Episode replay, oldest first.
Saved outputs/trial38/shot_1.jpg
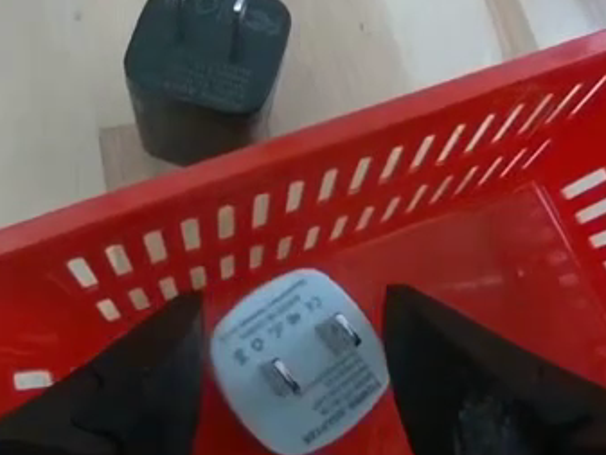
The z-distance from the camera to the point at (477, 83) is 10.7 centimeters.
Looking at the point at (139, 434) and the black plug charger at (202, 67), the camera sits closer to the point at (139, 434).
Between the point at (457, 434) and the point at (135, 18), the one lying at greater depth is the point at (135, 18).
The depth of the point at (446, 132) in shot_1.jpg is 11.6 centimeters.
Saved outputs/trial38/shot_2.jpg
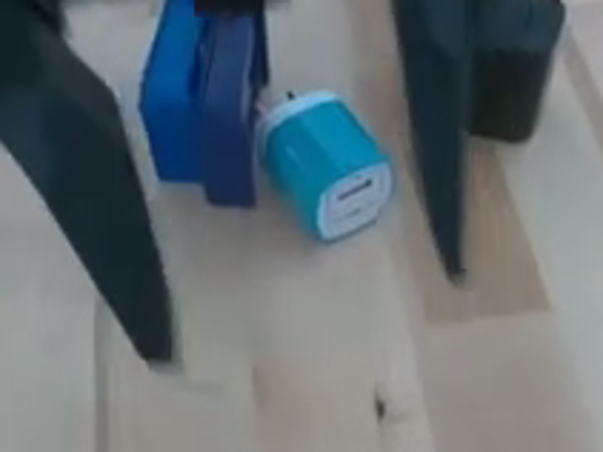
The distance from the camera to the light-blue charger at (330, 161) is 27.6 centimeters.
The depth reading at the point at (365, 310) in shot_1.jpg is 15.0 centimeters.
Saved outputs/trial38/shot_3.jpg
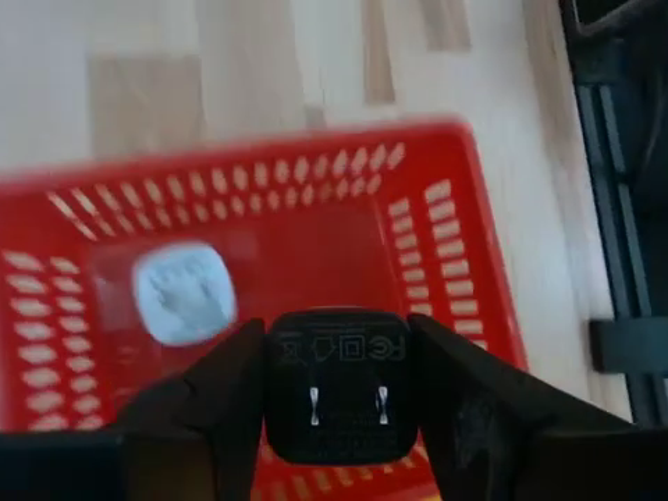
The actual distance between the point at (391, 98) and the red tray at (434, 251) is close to 8.1 centimeters.
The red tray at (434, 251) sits 17.6 centimeters from the camera.
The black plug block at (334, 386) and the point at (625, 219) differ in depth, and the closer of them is the black plug block at (334, 386).
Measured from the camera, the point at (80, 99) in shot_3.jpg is 17.7 centimeters away.
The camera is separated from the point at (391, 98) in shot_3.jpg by 21.3 centimeters.
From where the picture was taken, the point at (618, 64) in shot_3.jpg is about 22.9 centimeters away.
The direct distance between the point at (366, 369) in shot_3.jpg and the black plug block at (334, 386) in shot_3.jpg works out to 0.7 centimeters.
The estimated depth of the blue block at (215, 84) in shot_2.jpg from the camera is 29.1 centimeters.
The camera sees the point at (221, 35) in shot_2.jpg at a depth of 30.4 centimeters.
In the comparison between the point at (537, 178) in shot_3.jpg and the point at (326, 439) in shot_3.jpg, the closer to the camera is the point at (326, 439) in shot_3.jpg.
